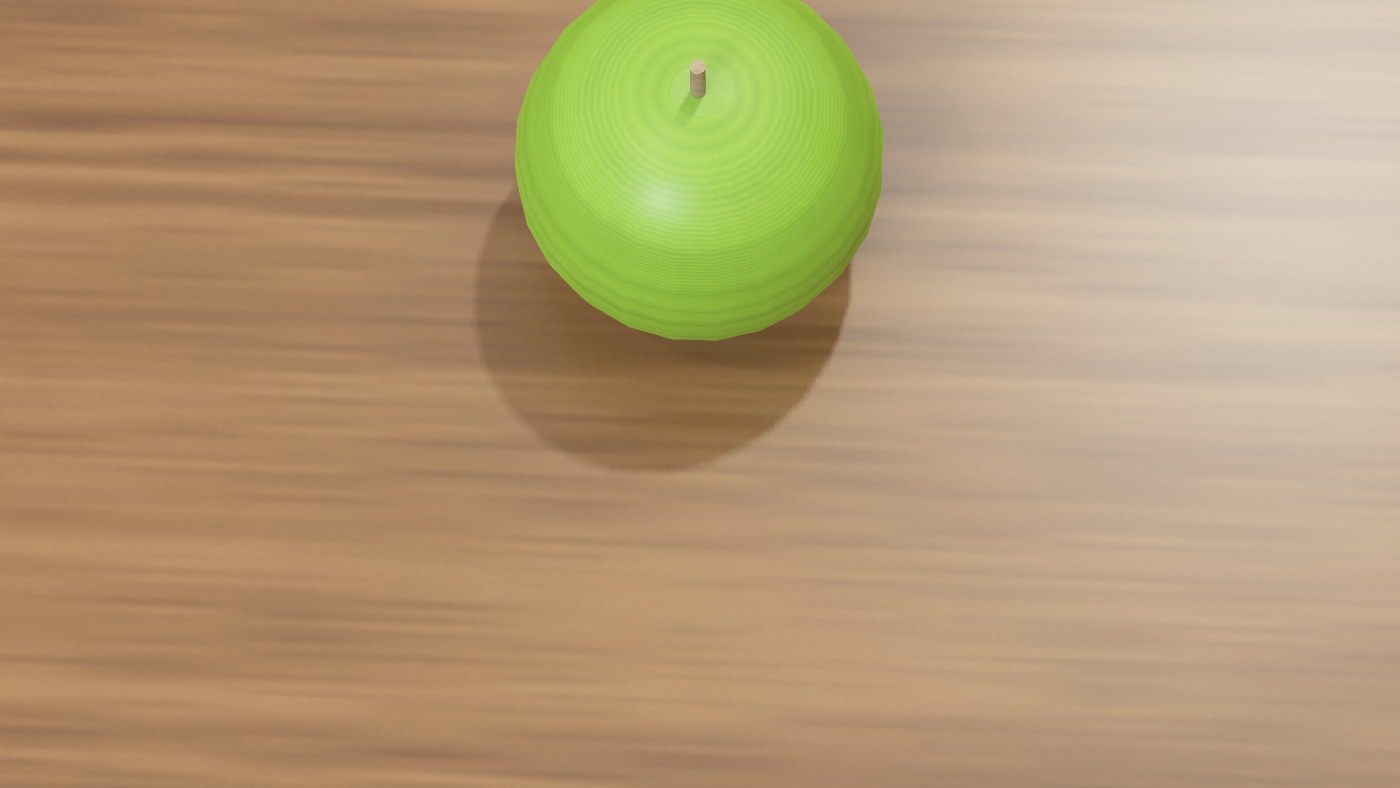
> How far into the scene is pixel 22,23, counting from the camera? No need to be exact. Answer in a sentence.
The distance from the camera to pixel 22,23 is 36in.
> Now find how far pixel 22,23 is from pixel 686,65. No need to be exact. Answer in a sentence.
Pixel 686,65 and pixel 22,23 sit about 5in from each other.
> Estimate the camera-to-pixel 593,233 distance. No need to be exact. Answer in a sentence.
The camera sees pixel 593,233 at a depth of 34in.
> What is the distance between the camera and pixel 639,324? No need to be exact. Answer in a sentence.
Pixel 639,324 appears at a camera distance of 34in.
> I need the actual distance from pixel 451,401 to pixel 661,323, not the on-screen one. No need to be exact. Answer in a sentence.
The distance of pixel 451,401 from pixel 661,323 is about 2in.
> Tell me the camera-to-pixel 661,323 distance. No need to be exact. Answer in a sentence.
From where the picture was taken, pixel 661,323 is about 34in away.
